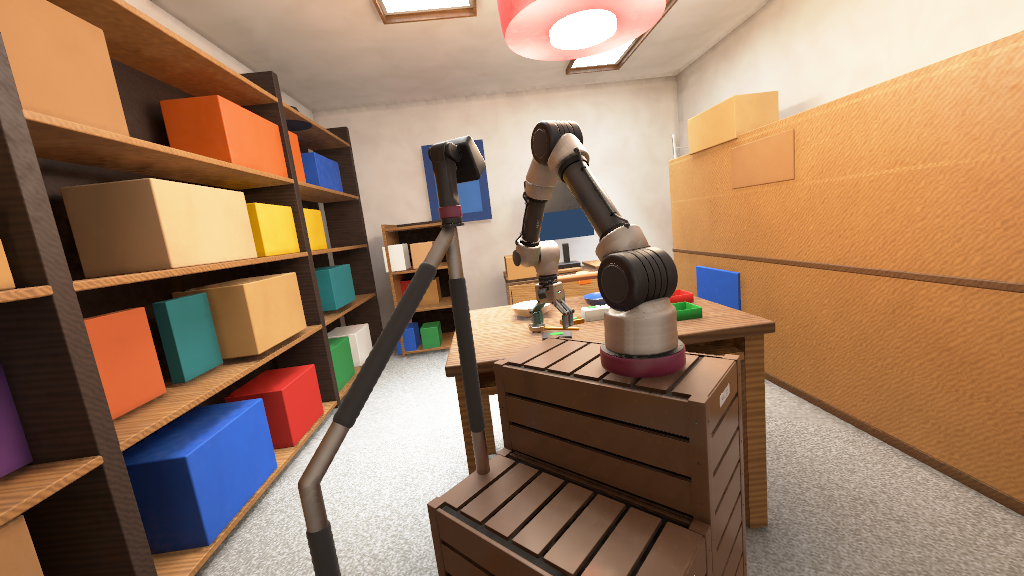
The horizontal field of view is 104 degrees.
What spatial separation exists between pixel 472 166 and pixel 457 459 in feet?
5.744

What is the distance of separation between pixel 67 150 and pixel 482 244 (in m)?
3.591

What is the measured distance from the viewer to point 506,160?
469.6 centimetres

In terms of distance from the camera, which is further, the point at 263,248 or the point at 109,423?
the point at 263,248

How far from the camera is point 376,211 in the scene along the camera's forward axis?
4675 mm

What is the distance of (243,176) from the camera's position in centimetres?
230.1

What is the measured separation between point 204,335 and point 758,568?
2522 millimetres

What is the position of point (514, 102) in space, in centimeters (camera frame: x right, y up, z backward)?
(2.9, 213.8, -460.8)

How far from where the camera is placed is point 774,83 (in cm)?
322.0

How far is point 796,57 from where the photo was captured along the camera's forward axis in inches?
117.22

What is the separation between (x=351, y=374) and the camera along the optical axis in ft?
11.359

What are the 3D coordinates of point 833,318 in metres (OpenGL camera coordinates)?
(1.649, -0.156, -2.051)

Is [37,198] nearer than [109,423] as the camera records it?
Yes

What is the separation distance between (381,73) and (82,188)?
2686mm

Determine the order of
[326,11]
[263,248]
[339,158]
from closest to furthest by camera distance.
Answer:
[263,248], [326,11], [339,158]

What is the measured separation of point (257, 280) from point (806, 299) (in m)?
3.025

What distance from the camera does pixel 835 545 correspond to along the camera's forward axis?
4.450 ft

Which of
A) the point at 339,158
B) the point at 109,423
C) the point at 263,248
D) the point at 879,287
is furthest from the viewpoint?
the point at 339,158

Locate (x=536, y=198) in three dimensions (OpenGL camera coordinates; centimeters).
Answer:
(6.9, 25.2, -112.8)

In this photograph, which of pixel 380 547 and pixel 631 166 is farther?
pixel 631 166

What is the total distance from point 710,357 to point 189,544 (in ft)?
6.817

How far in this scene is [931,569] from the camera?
1.234 m

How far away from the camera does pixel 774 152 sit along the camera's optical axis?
2.296 meters
